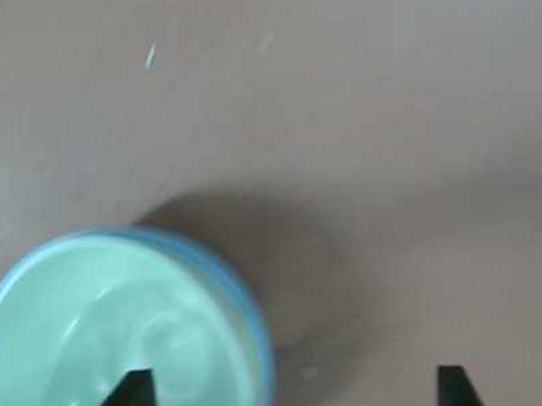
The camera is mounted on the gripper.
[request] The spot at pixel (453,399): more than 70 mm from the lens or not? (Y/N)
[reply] Y
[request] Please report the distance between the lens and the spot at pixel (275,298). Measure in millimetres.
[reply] It's roughly 279 mm from the lens.
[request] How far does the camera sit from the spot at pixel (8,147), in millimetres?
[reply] About 290 mm.
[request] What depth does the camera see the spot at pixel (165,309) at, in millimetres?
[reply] I'd say 272 mm.
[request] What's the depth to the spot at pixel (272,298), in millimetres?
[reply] I'd estimate 279 mm.
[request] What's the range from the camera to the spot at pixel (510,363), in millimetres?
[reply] It's 262 mm away.
